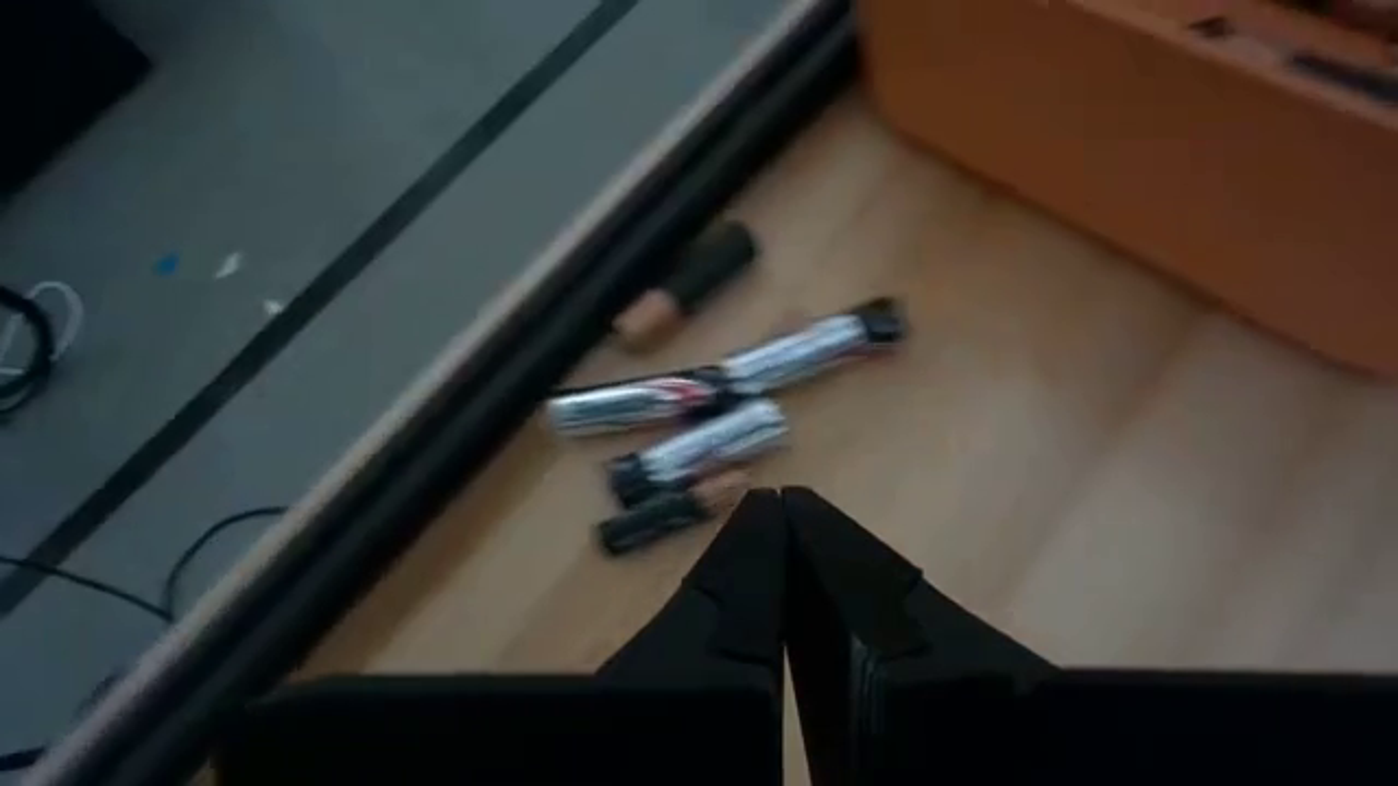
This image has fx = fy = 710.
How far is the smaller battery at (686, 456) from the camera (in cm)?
18.8
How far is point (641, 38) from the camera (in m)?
1.444
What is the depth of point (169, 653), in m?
0.189
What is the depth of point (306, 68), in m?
1.623
